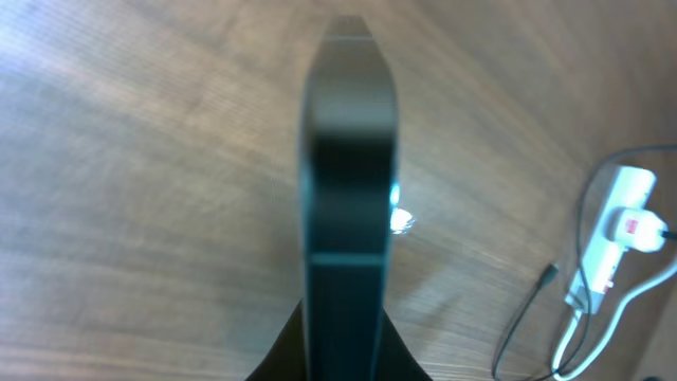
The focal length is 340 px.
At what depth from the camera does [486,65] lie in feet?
0.971

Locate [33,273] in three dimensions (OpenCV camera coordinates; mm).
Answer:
(-155, 42, 172)

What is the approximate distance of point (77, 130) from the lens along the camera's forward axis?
168mm

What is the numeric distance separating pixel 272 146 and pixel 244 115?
1.00 inches

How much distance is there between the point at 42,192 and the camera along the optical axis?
0.167 m

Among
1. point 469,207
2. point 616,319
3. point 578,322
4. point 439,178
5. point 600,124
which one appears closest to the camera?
point 439,178

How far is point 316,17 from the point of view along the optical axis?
0.215 metres

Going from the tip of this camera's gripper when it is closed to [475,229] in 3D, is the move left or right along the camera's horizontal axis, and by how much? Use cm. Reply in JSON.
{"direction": "right", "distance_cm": 13.4}

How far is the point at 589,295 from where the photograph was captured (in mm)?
447

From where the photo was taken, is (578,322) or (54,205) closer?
(54,205)

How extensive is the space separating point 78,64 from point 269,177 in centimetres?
11.2

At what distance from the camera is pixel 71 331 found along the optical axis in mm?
186

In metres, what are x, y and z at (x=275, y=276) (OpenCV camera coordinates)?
(-0.045, 0.060, 0.240)

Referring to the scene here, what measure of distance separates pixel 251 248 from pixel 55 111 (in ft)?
0.413

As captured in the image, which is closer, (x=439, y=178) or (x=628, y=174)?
(x=439, y=178)

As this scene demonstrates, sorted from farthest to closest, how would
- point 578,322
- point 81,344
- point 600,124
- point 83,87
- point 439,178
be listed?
1. point 578,322
2. point 600,124
3. point 439,178
4. point 81,344
5. point 83,87

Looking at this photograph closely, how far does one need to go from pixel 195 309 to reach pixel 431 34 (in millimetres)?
257

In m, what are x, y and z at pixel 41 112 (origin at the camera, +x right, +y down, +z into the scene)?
(-0.140, -0.037, 0.160)

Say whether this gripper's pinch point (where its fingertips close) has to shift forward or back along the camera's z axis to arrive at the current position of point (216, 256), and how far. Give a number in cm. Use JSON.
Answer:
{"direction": "forward", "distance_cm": 12.1}

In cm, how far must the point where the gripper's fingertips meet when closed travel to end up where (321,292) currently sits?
4.5

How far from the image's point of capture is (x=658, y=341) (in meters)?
0.682

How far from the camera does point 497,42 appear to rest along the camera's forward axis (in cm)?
29.6

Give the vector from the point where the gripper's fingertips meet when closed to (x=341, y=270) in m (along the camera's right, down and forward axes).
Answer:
(0.001, -0.022, -0.043)

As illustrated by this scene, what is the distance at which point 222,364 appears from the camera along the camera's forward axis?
9.28 inches

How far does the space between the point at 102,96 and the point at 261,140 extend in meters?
0.085
